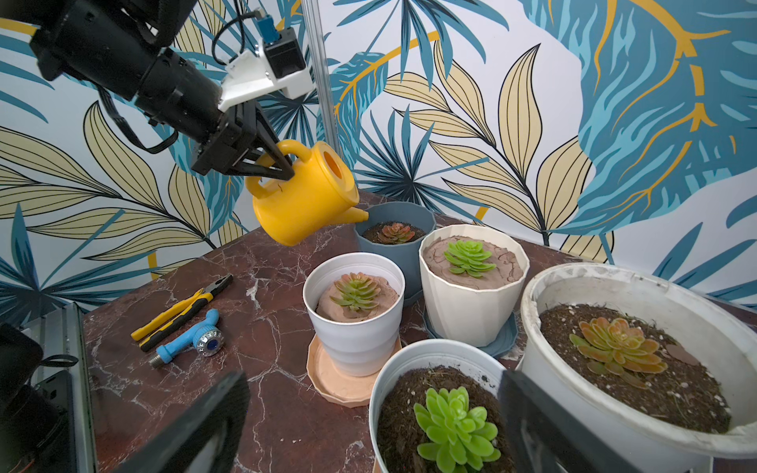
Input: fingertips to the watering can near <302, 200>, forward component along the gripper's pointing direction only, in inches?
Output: 10.3
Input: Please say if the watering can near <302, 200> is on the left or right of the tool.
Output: left
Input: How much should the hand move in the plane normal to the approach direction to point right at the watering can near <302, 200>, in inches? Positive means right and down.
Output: -3.6, 1.2
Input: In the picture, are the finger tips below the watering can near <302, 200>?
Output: yes
